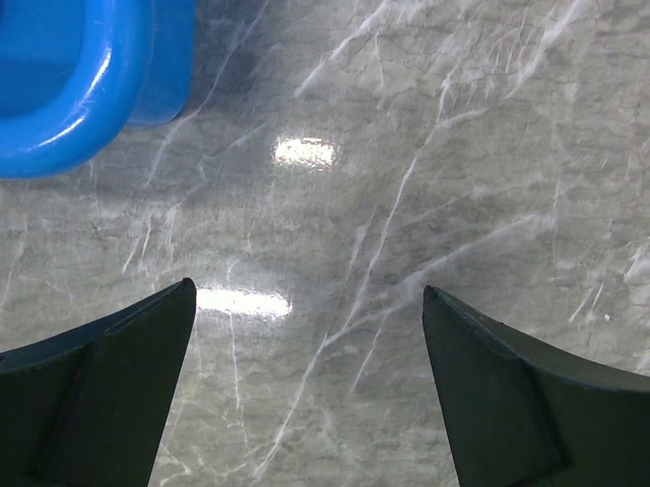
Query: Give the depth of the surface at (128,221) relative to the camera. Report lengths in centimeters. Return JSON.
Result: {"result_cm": 24.1}
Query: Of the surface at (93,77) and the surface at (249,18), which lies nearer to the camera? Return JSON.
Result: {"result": "surface at (93,77)"}
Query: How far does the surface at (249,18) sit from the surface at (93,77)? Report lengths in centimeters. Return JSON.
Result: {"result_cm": 14.5}
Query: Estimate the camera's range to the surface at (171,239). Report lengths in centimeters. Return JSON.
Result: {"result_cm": 24.2}
